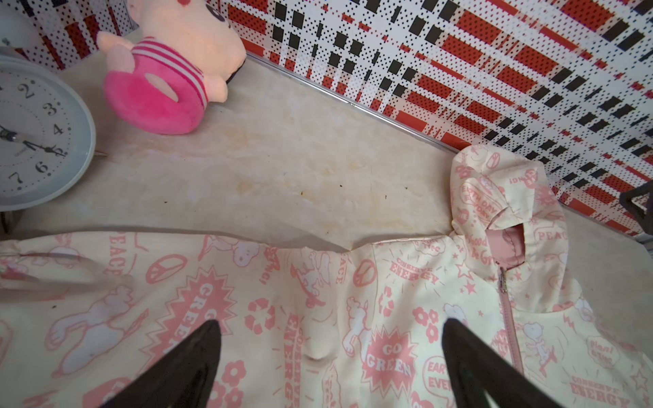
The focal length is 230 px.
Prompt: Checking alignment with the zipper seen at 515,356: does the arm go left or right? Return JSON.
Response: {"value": "right"}

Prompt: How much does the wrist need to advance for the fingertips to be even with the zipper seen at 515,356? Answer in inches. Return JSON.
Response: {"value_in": 4.1}

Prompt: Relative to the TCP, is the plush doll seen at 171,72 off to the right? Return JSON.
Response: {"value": false}

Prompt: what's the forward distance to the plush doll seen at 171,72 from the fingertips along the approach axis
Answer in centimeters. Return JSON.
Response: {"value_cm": 20.1}

